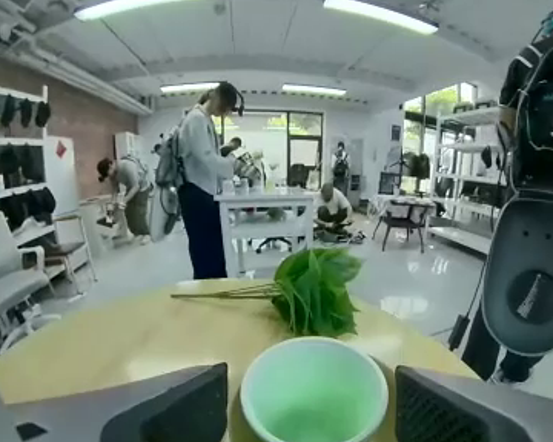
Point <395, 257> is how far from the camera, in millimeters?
2408 mm or so.

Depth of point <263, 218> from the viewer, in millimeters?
Point <263, 218> sits about 1664 mm away.

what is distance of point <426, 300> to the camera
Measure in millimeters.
About 1483 mm.

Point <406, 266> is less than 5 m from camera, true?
yep

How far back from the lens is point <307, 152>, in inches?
The depth is 207.8 in.

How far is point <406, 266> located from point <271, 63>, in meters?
My estimate is 3.713 m.

